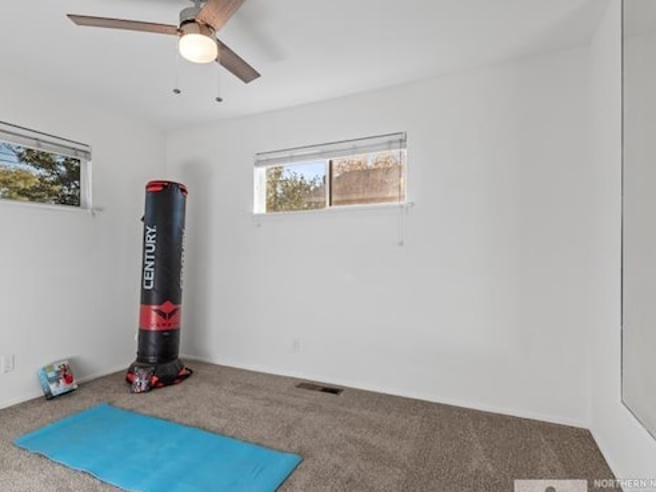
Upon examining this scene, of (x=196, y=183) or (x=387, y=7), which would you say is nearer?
(x=387, y=7)

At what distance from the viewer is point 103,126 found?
10.9 ft

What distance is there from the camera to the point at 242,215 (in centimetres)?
371

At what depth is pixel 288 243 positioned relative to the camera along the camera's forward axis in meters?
3.51

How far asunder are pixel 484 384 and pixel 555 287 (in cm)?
86

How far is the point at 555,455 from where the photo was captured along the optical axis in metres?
2.20

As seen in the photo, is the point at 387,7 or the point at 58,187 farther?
the point at 58,187

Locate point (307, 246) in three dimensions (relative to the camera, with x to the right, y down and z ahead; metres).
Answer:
(-0.21, 0.00, 3.44)

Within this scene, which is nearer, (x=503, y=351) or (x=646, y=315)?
(x=646, y=315)

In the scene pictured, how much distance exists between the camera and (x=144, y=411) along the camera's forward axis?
2.58 metres

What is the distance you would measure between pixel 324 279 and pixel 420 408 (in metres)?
1.29

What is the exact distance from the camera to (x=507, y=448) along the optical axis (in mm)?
2263

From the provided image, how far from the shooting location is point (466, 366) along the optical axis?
9.49ft

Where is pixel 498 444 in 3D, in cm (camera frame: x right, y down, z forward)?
(101, 120, 231)

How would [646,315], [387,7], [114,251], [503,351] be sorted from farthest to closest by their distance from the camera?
1. [114,251]
2. [503,351]
3. [387,7]
4. [646,315]

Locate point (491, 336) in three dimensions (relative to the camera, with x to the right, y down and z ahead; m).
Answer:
(1.19, 0.67, 2.84)

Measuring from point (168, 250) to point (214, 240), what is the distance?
0.67m

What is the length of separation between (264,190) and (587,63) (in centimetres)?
269

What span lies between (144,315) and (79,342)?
2.18 ft

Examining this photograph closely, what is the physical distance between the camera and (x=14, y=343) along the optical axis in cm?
261

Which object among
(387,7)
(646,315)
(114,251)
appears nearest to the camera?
(646,315)

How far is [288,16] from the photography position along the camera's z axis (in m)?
2.17

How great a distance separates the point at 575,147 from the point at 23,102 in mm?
4082
